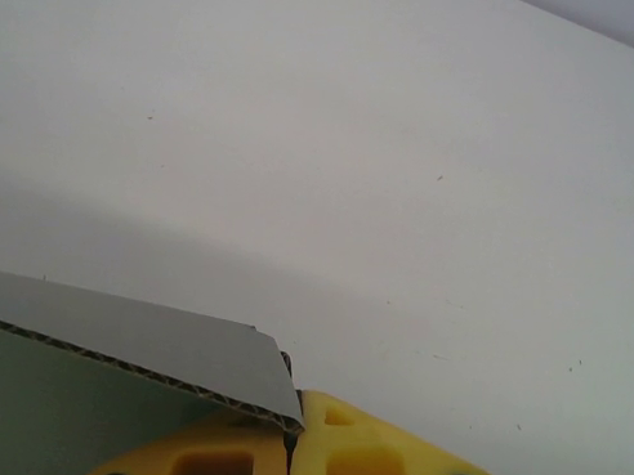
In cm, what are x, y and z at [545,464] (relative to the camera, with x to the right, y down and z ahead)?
(10.8, 10.7, 24.2)

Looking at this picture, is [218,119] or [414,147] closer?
[218,119]

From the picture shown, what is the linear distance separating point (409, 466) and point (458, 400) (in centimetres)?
18.9

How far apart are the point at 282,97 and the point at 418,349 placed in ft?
0.54

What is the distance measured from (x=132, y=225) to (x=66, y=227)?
0.091ft

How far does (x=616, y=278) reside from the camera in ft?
1.08

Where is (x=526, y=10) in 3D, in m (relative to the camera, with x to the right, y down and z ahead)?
(0.199, -0.216, 0.487)

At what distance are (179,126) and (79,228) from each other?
0.08m

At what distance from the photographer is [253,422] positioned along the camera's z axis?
0.08m

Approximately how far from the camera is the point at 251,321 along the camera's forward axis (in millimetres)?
223

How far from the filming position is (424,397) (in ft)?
0.77

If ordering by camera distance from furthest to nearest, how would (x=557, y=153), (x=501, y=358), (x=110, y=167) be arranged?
(x=557, y=153) → (x=501, y=358) → (x=110, y=167)

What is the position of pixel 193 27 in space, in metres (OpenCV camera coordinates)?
(-0.076, -0.130, 0.306)

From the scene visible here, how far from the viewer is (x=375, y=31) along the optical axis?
0.38 m

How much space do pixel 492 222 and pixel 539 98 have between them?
157 millimetres

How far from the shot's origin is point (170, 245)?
22.6cm

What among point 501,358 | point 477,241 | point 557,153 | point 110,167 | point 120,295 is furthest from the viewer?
point 557,153

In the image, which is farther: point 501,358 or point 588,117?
point 588,117

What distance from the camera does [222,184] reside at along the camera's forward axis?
25.4 centimetres

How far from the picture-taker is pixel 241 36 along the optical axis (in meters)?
0.32

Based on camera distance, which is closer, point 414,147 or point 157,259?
point 157,259

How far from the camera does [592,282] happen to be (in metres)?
0.32

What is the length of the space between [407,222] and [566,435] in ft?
0.44
